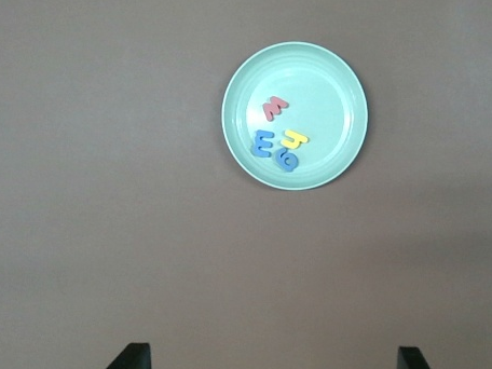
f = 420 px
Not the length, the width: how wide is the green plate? 20.0cm.
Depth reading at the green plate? 57.6cm.
